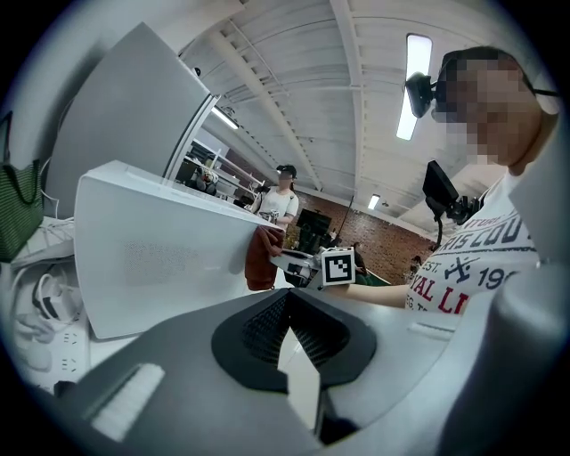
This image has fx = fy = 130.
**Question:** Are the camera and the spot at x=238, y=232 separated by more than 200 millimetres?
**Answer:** Yes

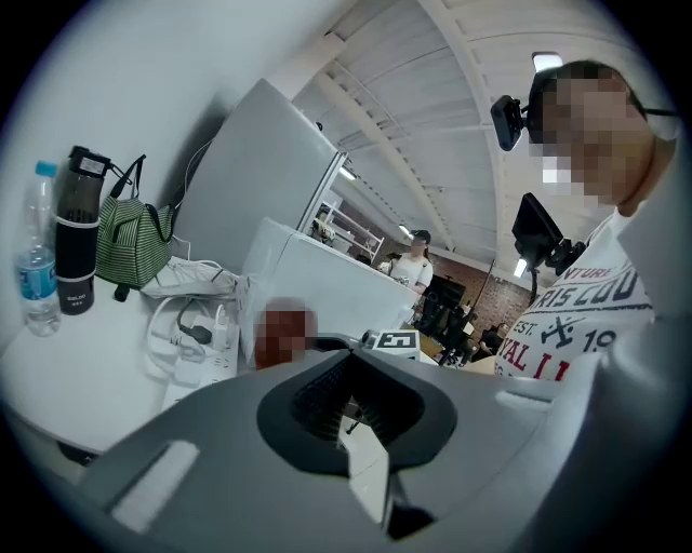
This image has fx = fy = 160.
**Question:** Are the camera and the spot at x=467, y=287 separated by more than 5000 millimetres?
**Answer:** No

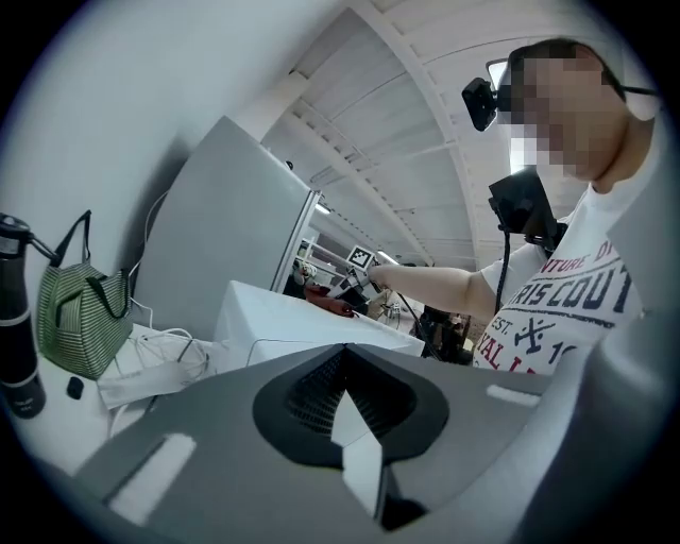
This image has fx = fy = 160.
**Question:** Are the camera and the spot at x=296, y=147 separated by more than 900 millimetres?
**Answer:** Yes

